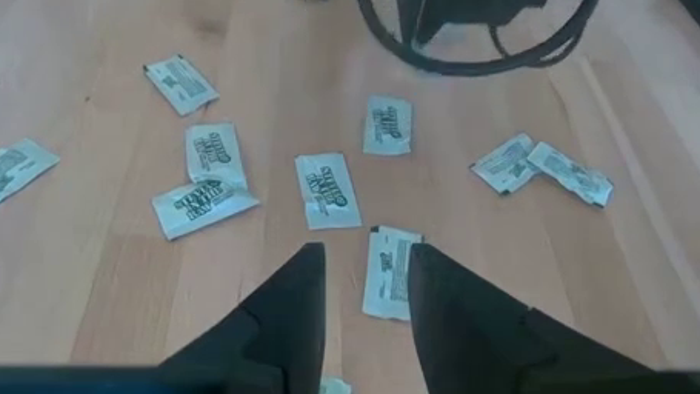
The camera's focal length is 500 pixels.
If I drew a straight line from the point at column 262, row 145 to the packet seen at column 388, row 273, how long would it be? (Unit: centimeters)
roughly 12.9 cm
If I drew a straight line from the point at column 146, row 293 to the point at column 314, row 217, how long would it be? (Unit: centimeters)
roughly 11.0 cm
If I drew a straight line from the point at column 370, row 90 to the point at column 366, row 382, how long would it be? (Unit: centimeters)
roughly 23.1 cm
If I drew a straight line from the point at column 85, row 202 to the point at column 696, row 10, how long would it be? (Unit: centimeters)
roughly 61.9 cm
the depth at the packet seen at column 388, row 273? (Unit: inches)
roughly 12.0 in
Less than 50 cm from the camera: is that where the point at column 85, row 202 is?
yes
